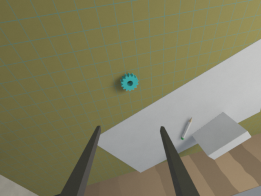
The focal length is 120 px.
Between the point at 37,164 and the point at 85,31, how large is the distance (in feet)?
1.197

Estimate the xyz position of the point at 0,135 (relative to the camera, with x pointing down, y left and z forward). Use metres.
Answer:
(0.077, 0.269, 0.253)

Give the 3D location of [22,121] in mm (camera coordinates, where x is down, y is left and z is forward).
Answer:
(47, 217, 246)

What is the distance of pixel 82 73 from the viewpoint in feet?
0.712

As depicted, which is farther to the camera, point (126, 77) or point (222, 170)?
point (222, 170)

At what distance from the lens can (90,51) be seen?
20.0 centimetres

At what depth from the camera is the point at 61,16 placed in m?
0.167

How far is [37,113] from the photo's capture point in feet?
0.796

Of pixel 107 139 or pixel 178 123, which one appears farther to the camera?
pixel 178 123

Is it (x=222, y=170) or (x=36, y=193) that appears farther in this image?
(x=222, y=170)

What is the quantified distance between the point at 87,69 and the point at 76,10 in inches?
3.35

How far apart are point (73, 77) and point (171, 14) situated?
19.4cm

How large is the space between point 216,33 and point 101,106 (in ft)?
0.877

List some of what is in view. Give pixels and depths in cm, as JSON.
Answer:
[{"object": "pencil", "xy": [186, 129], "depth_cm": 37.2}, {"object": "block", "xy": [220, 136], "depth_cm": 34.9}, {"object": "gear", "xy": [130, 84], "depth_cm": 24.2}]

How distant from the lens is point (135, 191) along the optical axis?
688mm

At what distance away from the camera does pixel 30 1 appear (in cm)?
15.2

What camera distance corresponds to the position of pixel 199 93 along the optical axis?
0.309m

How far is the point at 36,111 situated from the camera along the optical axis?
0.240 meters
